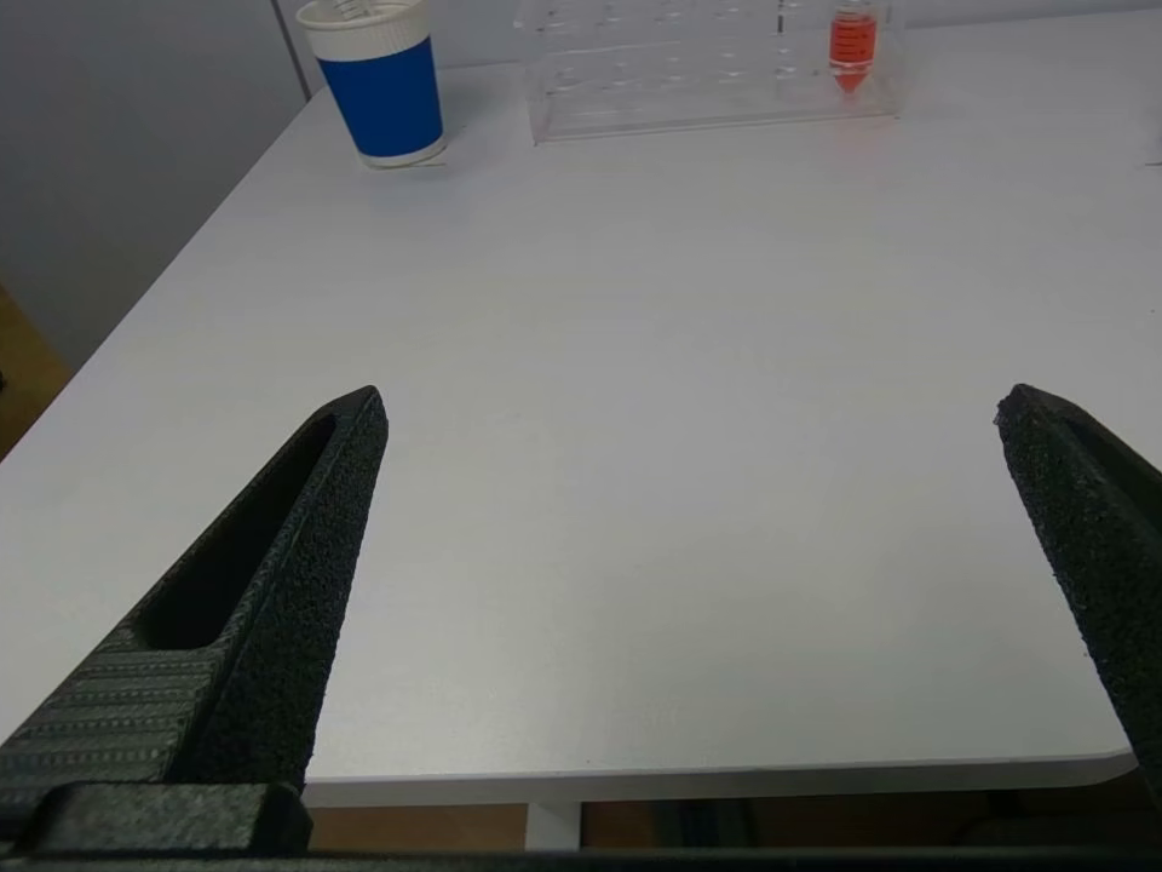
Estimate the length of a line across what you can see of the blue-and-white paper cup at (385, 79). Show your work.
Real span ≈ 6.5 cm
Edge pixels: (331, 87), (434, 72)
Span in pixels = √((434 - 331)² + (87 - 72)²) = 104 px
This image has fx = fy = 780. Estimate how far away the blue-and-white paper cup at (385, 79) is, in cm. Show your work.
Distance = focal length · real span / span in pixels = 780 · 6.5 / 104 = 48.8 cm
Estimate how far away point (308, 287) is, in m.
0.42
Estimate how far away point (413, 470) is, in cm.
30.5
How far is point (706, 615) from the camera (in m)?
0.25
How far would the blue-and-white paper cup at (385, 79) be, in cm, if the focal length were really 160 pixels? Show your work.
Distance = focal length · real span / span in pixels = 160 · 6.5 / 104 = 10.0 cm
